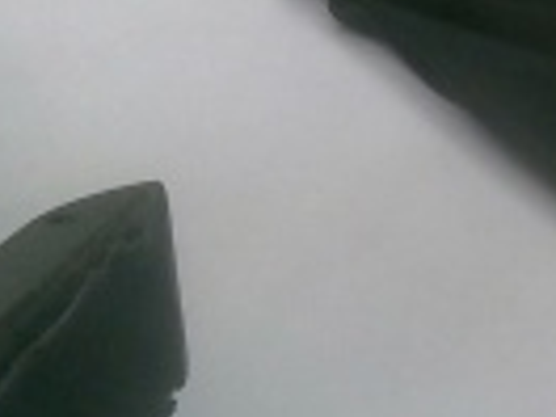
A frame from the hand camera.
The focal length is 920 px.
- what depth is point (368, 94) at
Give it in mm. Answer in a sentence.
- It's 272 mm away.
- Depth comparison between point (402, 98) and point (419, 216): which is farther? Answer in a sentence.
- Point (402, 98) is the farther one.
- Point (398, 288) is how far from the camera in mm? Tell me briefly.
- Around 215 mm.
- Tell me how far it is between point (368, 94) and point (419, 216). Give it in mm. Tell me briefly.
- Just about 55 mm.
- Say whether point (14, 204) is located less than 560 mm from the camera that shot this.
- Yes.
